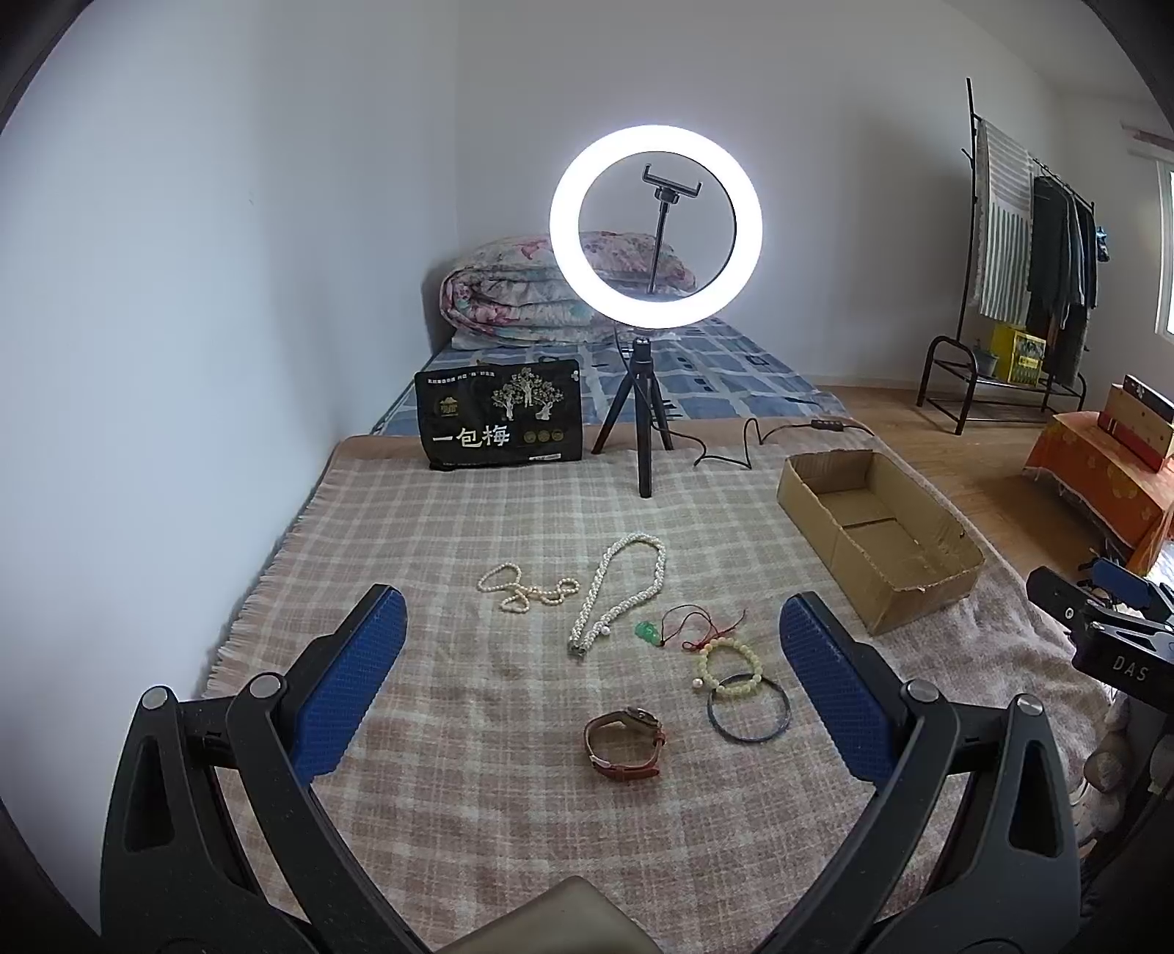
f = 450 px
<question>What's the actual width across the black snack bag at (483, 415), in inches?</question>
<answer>5.6 in</answer>
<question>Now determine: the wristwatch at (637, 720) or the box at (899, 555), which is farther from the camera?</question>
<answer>The box</answer>
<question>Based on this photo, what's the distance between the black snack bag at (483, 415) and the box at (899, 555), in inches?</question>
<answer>22.8 in</answer>
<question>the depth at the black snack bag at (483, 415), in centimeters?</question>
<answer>62.2 cm</answer>
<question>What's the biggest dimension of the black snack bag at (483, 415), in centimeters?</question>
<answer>23.4 cm</answer>
